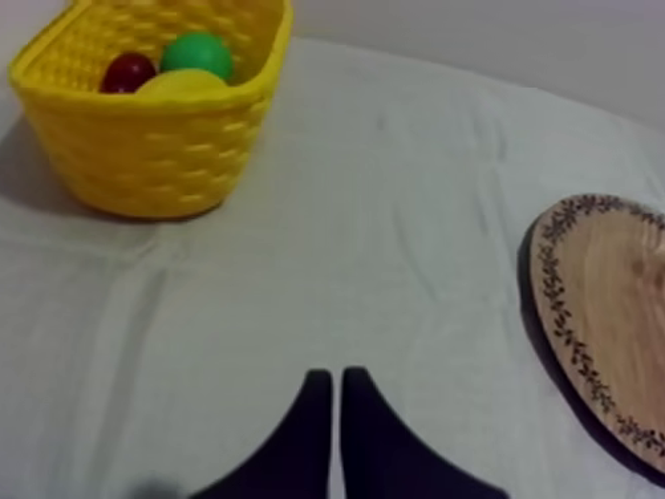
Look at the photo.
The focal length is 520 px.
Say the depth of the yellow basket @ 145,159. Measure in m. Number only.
0.320

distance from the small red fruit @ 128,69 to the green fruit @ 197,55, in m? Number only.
0.071

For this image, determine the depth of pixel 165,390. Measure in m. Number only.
0.284

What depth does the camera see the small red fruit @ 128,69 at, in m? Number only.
0.421

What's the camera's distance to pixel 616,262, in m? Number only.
0.394

